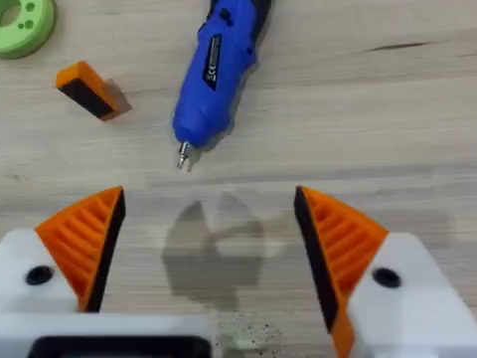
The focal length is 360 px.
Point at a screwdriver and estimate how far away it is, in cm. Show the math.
Pixel: (225, 58)
Opposite edges: (187, 72), (238, 88)
Size in pixels = √((238 - 187)² + (88 - 72)²) = 53 px
Physical size ≈ 4.6 cm
Distance from the camera = focal length · physical size / size in pixels = 360 · 4.6 / 53 = 31.2 cm
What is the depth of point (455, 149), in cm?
31.8
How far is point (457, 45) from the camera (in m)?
0.330
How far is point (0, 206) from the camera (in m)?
0.359
